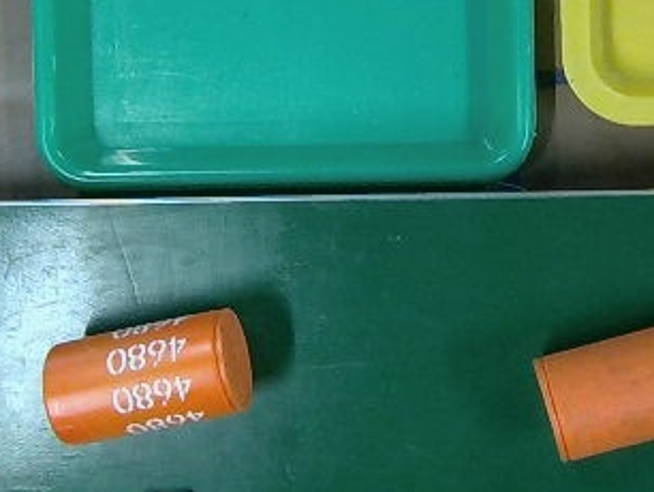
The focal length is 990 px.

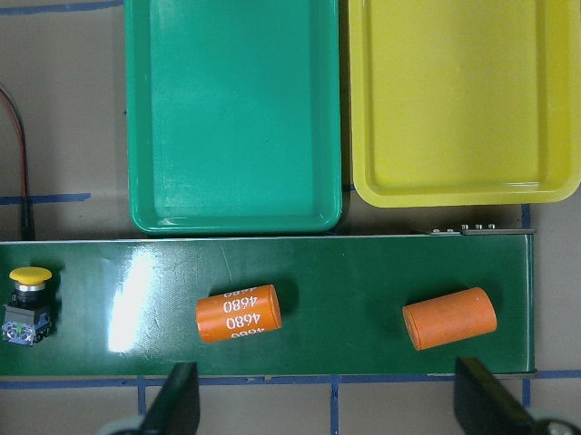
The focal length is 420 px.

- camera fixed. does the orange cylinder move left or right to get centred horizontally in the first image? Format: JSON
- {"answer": "right"}
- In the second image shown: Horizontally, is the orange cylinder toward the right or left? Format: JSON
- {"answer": "right"}
